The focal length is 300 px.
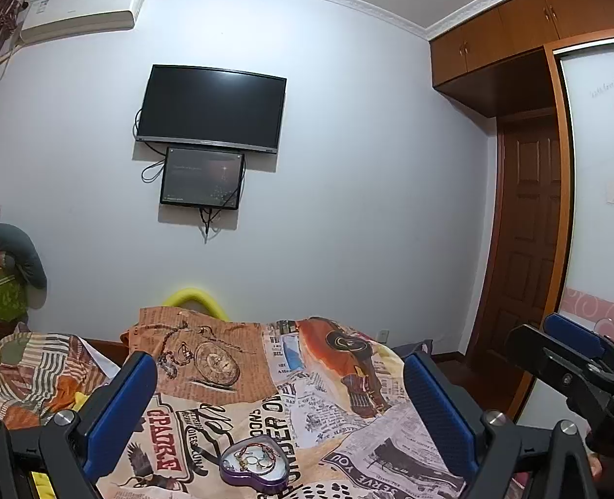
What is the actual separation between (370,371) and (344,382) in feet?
0.342

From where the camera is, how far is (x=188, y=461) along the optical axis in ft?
1.120

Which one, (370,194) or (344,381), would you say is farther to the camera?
(370,194)

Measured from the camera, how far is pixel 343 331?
0.986m

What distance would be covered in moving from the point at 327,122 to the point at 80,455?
5.818 ft

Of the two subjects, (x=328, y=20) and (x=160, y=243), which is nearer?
(x=160, y=243)

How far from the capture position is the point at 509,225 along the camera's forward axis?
188.4 centimetres

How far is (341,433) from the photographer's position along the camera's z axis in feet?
1.442

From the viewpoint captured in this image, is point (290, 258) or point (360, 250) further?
point (360, 250)

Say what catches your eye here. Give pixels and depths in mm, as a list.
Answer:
- bed (328, 443): 422 mm
- wooden door (529, 247): 1686 mm
- purple heart-shaped tin (254, 463): 355 mm

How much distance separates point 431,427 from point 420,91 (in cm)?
222.4

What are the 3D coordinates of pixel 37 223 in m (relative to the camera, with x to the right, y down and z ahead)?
(-1.481, -0.177, 1.157)

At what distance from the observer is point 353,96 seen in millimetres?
1654

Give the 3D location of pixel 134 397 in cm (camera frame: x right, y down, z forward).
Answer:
(-6.1, 5.2, 8.4)

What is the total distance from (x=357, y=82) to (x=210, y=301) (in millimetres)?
1566

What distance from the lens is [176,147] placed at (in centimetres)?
133.0

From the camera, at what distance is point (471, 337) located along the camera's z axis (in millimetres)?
2107

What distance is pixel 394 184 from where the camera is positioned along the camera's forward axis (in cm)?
181.1
